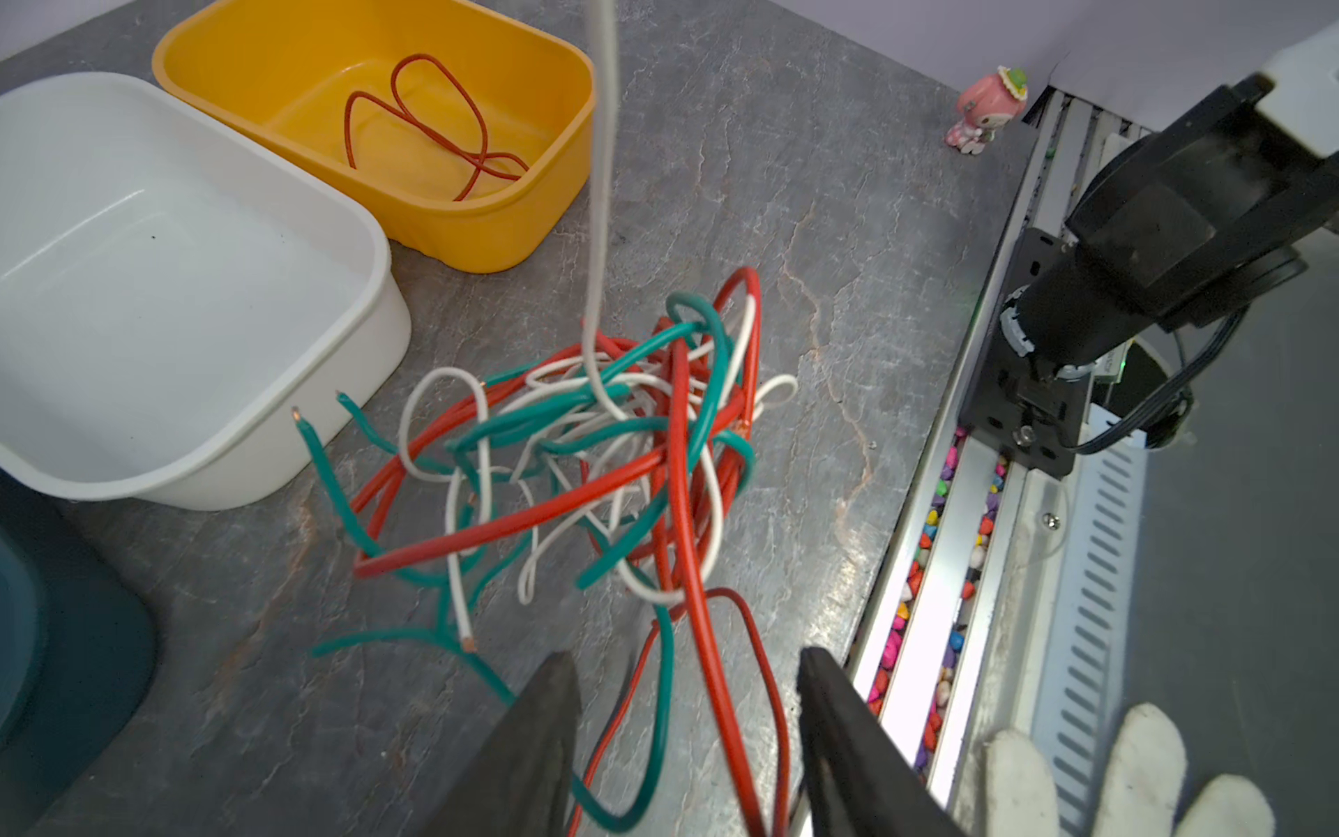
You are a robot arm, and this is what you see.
Can you confirm whether the pink figurine is narrower than 80 millimetres?
Yes.
In relation to the yellow tub at column 565, row 166, is the pink figurine right or left in the image?
right
